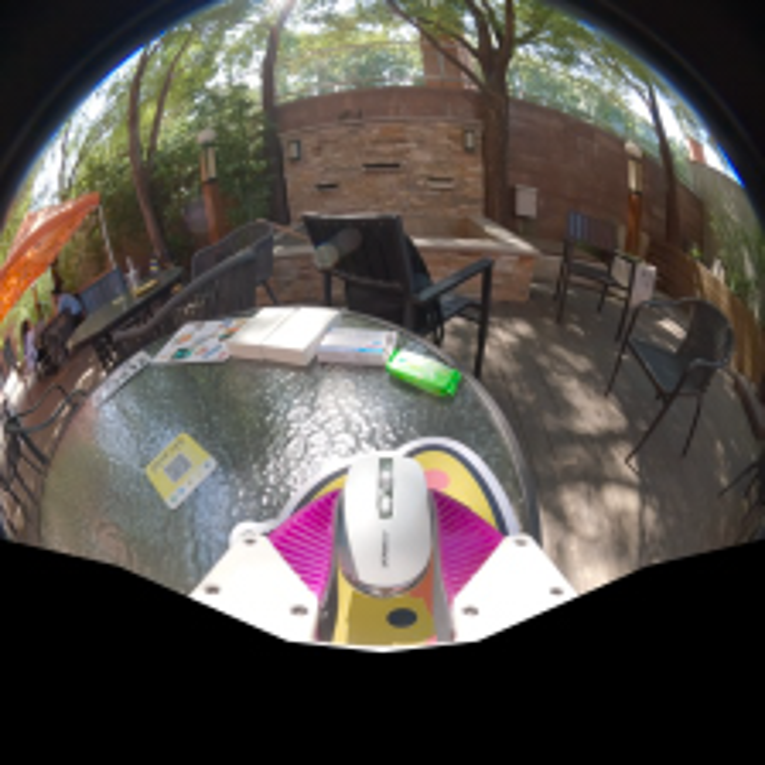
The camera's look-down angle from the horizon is 39 degrees.
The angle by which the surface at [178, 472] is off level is 0 degrees.
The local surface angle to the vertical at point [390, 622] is 89 degrees.
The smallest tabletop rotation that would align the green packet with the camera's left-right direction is 36 degrees.
